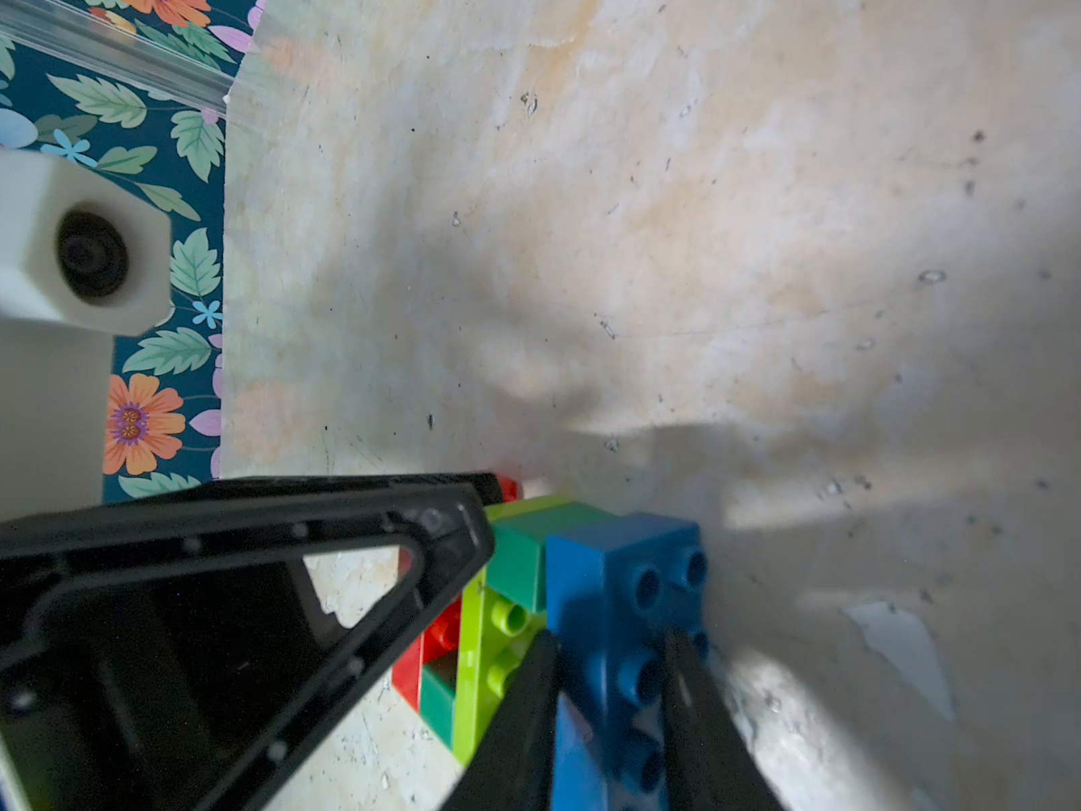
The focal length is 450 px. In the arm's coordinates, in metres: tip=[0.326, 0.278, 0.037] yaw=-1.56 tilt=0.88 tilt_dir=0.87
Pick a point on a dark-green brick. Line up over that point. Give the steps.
Dark-green brick: pixel (521, 561)
Going straight down, the gripper lands at: (600, 654)
Gap right in the image ≈ -0.018 m
Gap up in the image ≈ 0.016 m
Image right, in the arm's axes = (cos(yaw), sin(yaw)) = (cos(-1.56), sin(-1.56)) = (0.011, -1.000)
Image up, in the arm's axes = (-sin(yaw), cos(yaw)) = (1.000, 0.011)
Move = gap right × image right + gap up × image up = -0.018 × (0.011, -1.000) + 0.016 × (1.000, 0.011) = (0.016, 0.018) m
New position = tip + move = (0.326, 0.278) + (0.016, 0.018) = (0.342, 0.296) m
Length of the move = √(0.016² + 0.018²) = 0.024 m
Lined up already (within 0.02 m)? 0.024 ≥ 0.02, so no
